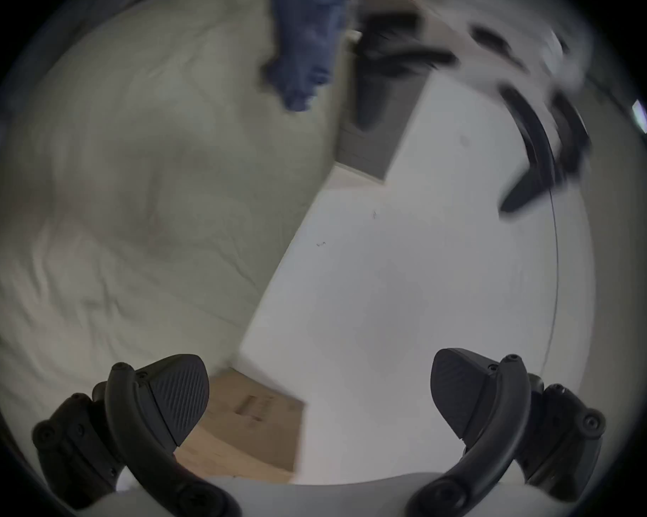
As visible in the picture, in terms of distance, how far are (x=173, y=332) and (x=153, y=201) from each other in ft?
1.12

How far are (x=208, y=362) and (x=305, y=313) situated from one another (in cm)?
59.4

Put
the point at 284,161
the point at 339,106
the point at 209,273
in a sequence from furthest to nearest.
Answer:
1. the point at 339,106
2. the point at 284,161
3. the point at 209,273

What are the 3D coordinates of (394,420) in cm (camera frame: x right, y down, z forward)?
(44.1, 98.6, 92.1)

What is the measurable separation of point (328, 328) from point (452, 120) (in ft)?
8.45

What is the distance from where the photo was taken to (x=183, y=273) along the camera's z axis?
0.38 metres

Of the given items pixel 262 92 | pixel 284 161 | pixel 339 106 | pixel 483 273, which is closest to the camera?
pixel 262 92

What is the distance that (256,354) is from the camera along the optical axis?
1047 millimetres

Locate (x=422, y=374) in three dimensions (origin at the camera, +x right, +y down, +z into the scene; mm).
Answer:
(615, 714, 1014)

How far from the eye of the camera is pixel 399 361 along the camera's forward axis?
1.04 metres

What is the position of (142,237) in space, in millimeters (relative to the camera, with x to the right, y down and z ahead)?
(-293, -34, 239)

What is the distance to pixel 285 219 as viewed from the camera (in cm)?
88.0

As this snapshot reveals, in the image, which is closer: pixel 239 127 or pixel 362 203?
pixel 239 127

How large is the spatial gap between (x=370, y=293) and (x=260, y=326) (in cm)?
67.6

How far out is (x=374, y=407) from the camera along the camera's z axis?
95.6 centimetres

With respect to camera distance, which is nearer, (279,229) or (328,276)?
(279,229)

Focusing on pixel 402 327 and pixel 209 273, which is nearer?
pixel 209 273

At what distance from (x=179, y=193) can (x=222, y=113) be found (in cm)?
16.1

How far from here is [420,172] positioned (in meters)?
1.43

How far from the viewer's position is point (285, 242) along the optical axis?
41.16 inches

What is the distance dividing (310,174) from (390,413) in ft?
4.60

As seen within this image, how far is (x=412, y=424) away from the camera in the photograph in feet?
2.97

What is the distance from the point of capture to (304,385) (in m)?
1.01
